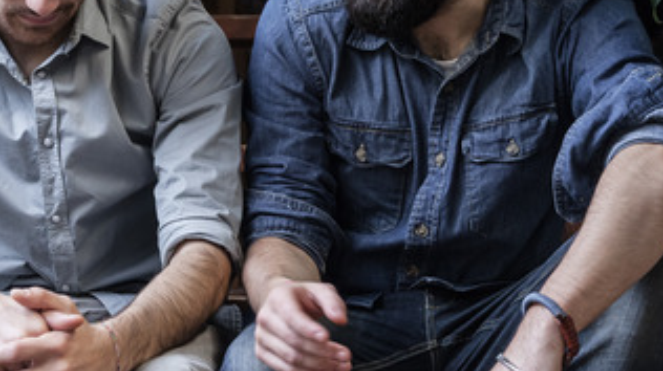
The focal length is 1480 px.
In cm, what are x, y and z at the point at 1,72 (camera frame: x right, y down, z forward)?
(-39, -13, 173)

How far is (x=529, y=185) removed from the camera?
179 centimetres

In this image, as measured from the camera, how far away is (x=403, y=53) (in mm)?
1822

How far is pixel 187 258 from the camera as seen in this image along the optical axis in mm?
1618

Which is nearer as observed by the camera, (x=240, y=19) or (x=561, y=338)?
(x=561, y=338)

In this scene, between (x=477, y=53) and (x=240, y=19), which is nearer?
(x=477, y=53)

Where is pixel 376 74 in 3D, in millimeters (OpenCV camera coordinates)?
(55, -136, 1828)

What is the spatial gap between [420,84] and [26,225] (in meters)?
0.50

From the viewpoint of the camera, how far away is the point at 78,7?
1.75 meters

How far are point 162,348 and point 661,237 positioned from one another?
1.75 feet

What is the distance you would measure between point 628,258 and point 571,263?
6 cm

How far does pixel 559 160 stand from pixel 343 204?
10.7 inches

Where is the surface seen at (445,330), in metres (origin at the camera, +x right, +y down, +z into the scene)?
(0.13, 0.17, 1.76)

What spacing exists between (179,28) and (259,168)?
0.66 feet

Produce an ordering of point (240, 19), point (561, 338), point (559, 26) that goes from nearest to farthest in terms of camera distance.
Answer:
point (561, 338)
point (559, 26)
point (240, 19)

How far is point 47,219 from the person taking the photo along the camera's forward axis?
172 centimetres

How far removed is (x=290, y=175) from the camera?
5.77 feet

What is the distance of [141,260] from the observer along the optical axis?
1.80 meters

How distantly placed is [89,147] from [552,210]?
0.56 metres

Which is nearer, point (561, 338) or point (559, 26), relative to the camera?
point (561, 338)

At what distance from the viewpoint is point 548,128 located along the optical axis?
5.84ft

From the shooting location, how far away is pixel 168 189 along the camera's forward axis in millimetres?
1672

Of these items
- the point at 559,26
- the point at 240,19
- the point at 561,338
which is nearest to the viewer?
the point at 561,338
